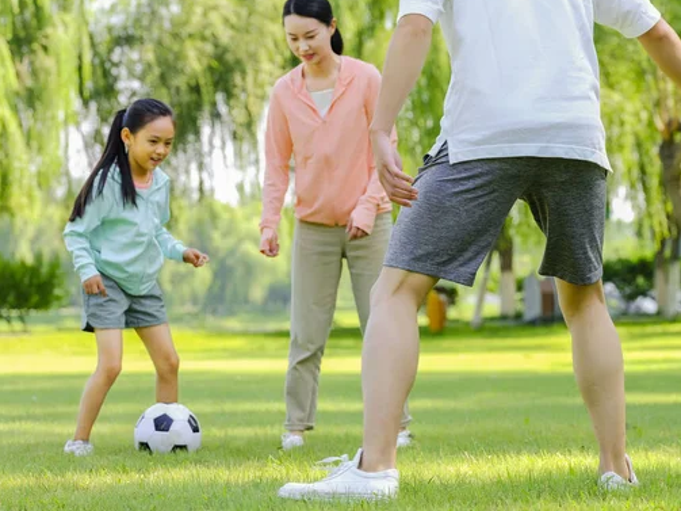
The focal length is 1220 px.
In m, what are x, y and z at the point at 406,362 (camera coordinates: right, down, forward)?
(0.21, 0.34, 3.90)

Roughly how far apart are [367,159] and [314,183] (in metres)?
0.31

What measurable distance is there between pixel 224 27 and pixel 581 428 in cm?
1930

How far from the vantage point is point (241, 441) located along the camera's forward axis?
21.2 ft

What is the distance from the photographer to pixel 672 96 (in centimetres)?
2562

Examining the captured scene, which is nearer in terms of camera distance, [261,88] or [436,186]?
[436,186]

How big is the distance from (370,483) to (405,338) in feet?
1.55

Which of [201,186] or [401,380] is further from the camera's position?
[201,186]

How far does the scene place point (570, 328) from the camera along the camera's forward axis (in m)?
4.21

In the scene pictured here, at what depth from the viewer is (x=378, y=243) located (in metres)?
6.17

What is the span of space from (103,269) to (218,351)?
1678 cm

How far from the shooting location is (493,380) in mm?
12418

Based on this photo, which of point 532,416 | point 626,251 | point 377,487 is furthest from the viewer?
point 626,251

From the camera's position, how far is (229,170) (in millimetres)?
25683

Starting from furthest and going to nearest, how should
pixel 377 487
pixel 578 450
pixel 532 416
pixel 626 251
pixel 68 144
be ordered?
1. pixel 626 251
2. pixel 68 144
3. pixel 532 416
4. pixel 578 450
5. pixel 377 487

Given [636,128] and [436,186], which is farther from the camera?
[636,128]

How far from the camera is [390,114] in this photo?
385 cm

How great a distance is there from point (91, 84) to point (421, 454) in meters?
20.0

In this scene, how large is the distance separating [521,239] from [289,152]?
2019cm

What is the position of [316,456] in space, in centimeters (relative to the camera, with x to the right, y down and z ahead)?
(-11, 91, 551)

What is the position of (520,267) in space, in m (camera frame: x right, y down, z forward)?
(8.48, 0.57, 57.30)

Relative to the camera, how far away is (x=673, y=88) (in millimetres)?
25922

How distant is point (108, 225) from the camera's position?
6.14m
